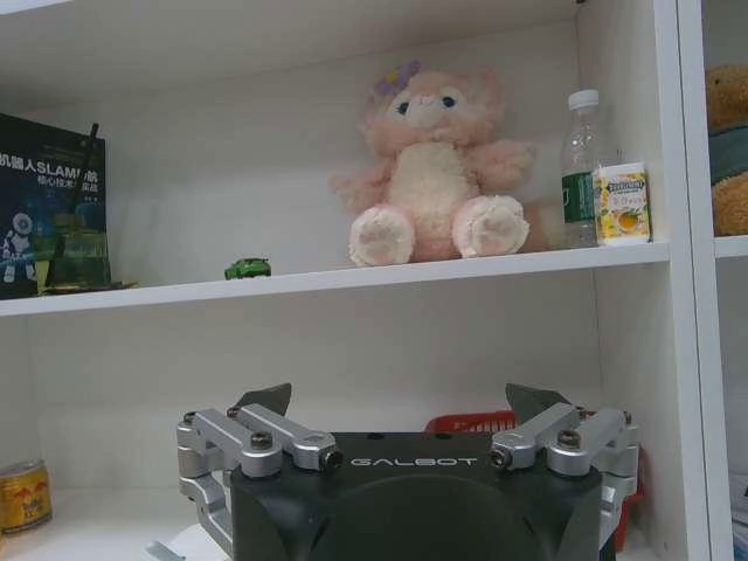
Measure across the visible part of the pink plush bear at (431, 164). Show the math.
Physical size ≈ 20.0 cm
Opposite edges: (369, 170), (534, 155)
Size in the image = √((534 - 369)² + (170 - 155)²) = 166 px
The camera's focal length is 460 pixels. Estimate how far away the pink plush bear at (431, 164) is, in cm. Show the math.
Depth = focal length × physical size / size in the image = 460 × 20.0 / 166 = 55.4 cm
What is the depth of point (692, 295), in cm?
41.4
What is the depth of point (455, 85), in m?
0.577
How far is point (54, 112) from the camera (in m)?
0.784
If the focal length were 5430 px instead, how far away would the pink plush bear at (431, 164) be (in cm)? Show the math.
Depth = focal length × physical size / size in the image = 5430 × 20.0 / 166 = 654.2 cm
